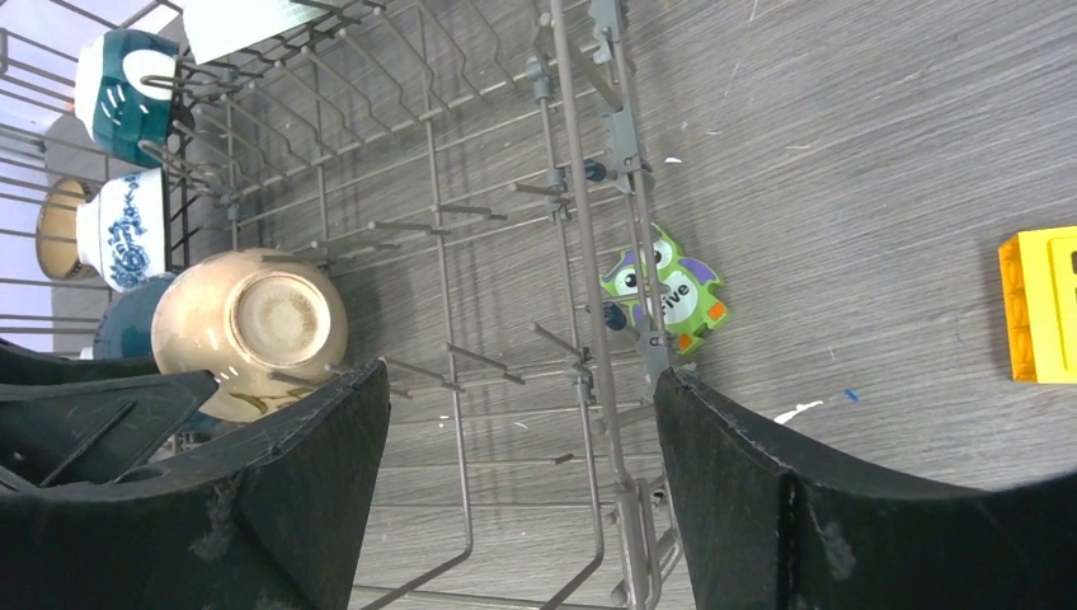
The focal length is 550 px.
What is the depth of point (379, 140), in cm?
44.9
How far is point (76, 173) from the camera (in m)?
0.710
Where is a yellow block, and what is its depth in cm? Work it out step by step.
Pixel: (1043, 305)
Opposite edges: (1037, 229), (1037, 383)
Apparent span = 383 - 229 = 154 px
Actual span ~ 6.4 cm
Depth = focal length * actual span / apparent span = 550 * 6.4 / 154 = 22.9 cm
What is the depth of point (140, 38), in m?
0.444
